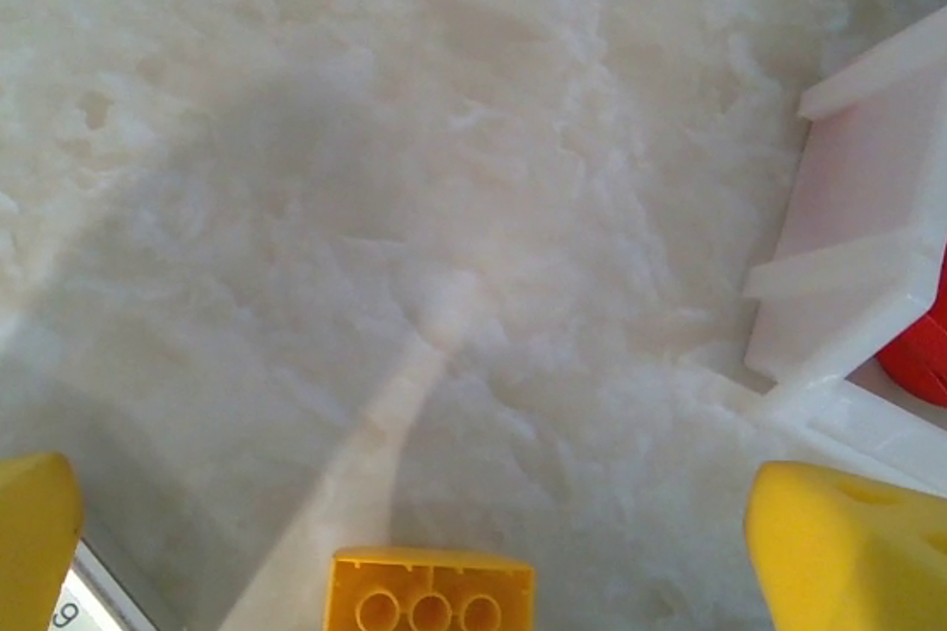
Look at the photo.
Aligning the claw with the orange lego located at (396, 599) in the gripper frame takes zero centimetres to the left and eleven centimetres down.
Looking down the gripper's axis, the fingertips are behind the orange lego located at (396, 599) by seven centimetres.
